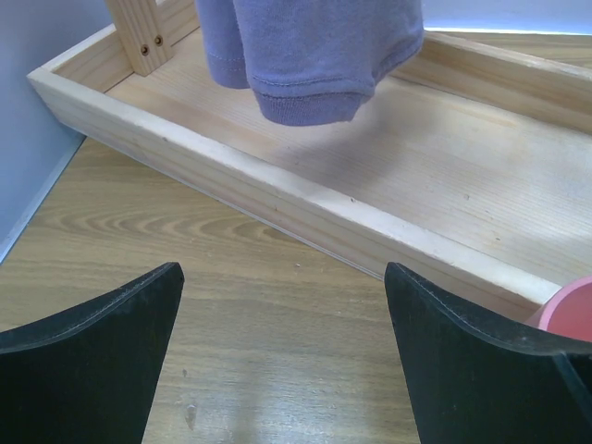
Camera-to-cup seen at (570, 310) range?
I'd estimate 14.0 cm.

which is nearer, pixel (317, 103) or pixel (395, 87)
That would be pixel (317, 103).

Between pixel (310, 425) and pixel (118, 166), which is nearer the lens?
Should be pixel (310, 425).

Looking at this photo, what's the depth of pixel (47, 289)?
25.8 cm.

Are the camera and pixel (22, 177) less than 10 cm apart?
No

